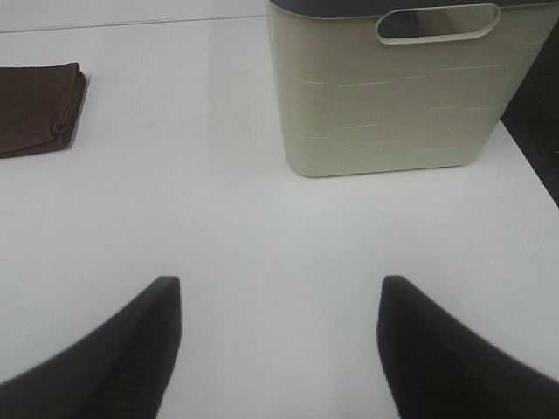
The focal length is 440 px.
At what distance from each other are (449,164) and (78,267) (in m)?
0.386

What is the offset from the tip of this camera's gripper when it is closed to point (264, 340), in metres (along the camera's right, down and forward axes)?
(-0.013, 0.089, 0.243)

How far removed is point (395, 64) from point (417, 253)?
0.175 metres

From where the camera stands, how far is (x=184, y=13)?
2.334ft

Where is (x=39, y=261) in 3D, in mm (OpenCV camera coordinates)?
(-224, 63, 413)

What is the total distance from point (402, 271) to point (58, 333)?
0.993 feet

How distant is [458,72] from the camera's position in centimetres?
36.6

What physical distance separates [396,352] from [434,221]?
351mm

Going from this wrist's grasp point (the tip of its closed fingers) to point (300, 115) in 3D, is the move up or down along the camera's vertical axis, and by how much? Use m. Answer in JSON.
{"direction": "up", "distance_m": 0.104}

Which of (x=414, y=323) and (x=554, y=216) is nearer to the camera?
(x=414, y=323)

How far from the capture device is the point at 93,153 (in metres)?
0.503

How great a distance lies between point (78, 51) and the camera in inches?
25.45

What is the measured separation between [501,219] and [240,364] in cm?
28.6

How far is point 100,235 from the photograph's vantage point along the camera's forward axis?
0.430m

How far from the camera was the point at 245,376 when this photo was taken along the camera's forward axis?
1.135ft

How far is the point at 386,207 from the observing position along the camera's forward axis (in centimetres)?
44.6

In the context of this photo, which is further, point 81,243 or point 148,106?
point 148,106

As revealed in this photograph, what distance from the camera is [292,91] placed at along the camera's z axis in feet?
1.257

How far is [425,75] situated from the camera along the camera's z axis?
36.6cm

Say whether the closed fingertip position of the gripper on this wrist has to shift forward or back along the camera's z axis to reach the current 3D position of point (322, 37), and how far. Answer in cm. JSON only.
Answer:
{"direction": "forward", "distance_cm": 20.6}

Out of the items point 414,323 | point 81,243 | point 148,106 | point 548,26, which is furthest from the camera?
point 148,106

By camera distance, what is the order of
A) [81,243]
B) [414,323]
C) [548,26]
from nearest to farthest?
[414,323], [548,26], [81,243]

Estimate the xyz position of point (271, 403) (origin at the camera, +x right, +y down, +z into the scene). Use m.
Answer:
(-0.006, 0.159, 0.333)

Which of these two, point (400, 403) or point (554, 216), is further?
point (554, 216)

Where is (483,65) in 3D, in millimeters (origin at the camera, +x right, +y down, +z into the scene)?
(168, -107, 363)

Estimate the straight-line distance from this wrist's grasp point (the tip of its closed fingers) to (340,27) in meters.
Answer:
0.254

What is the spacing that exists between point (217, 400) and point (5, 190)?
1.050ft
